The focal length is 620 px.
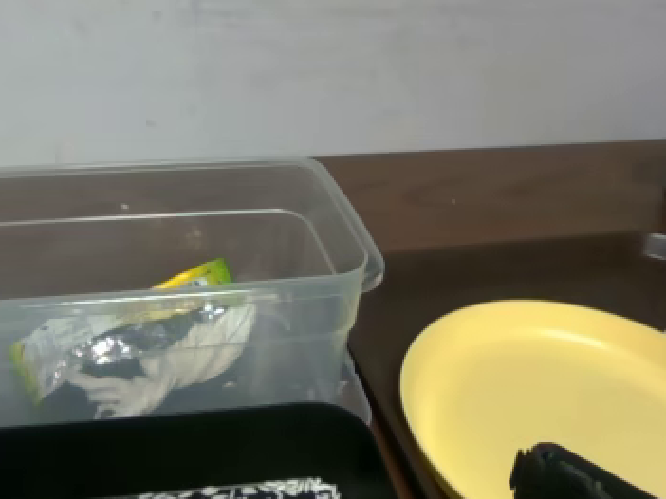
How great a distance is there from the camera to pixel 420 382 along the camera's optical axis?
0.332 metres

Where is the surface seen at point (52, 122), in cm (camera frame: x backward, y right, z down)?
(-53.1, -25.5, -11.6)

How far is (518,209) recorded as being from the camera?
1.843 feet

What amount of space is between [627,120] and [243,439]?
61.6 centimetres

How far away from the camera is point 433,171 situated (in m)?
0.618

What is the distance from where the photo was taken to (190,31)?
20.98 inches

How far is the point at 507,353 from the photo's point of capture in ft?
1.230

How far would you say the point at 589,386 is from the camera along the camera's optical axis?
361 millimetres

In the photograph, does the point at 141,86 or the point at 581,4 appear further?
the point at 581,4

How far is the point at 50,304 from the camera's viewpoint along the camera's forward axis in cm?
22.0

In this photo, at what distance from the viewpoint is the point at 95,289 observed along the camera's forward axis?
35.6 cm

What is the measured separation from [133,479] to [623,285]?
35.5 cm

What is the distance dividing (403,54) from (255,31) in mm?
145

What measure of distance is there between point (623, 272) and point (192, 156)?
0.376 meters

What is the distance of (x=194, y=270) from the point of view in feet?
1.156

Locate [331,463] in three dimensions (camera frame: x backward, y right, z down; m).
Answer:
(-0.280, -0.002, 0.097)

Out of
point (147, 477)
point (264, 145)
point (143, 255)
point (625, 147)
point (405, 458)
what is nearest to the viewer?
point (147, 477)

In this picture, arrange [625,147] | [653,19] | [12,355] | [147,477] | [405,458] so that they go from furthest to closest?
[625,147] > [653,19] > [405,458] > [147,477] > [12,355]

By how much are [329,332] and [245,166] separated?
0.404 feet

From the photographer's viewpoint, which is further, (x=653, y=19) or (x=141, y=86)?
(x=653, y=19)

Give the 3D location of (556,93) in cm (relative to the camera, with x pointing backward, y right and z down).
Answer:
(-67.6, 22.6, -16.0)

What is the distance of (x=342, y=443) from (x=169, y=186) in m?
0.169
